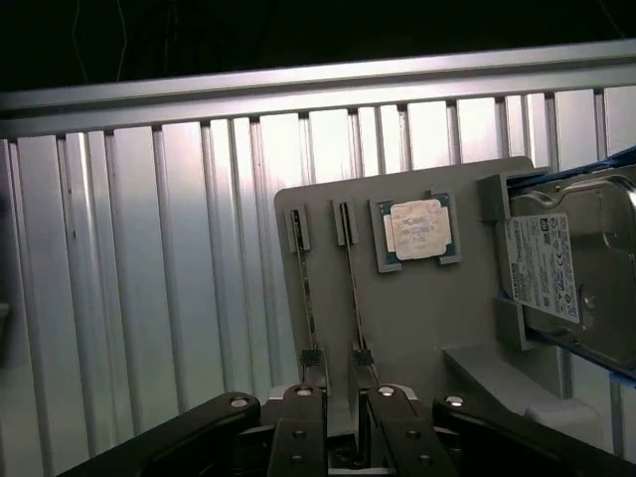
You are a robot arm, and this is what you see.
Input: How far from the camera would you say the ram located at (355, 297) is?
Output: 30.3 centimetres
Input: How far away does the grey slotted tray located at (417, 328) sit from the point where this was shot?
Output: 30.9 centimetres
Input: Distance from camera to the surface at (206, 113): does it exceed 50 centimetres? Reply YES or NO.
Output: NO
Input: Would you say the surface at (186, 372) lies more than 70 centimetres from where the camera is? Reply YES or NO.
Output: NO
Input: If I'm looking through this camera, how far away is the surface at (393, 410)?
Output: 9.8 centimetres
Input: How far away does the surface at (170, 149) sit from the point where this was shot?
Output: 31.6 centimetres
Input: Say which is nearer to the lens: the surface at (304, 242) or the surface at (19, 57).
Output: the surface at (304, 242)
